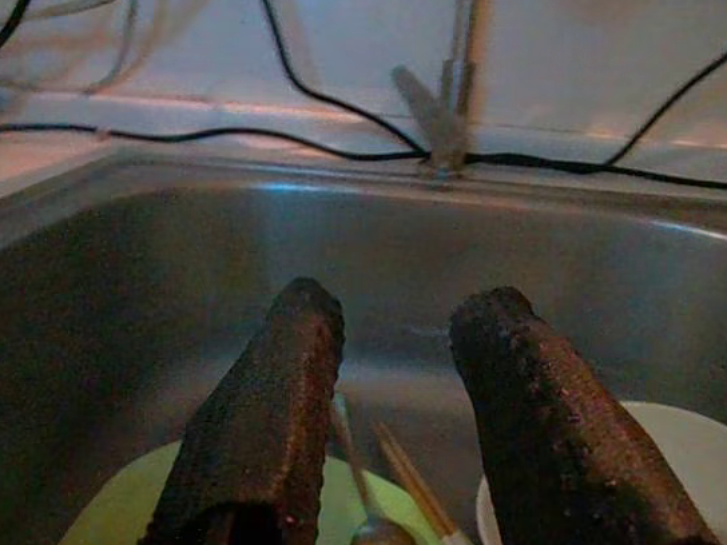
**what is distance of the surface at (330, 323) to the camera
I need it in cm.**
about 9.0 centimetres

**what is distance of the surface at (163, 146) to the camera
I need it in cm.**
about 45.8 centimetres

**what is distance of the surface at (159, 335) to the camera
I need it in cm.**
about 38.5 centimetres

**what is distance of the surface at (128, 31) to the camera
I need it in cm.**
about 44.9 centimetres

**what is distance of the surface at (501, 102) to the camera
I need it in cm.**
about 46.6 centimetres

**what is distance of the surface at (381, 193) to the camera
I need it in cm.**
about 40.5 centimetres

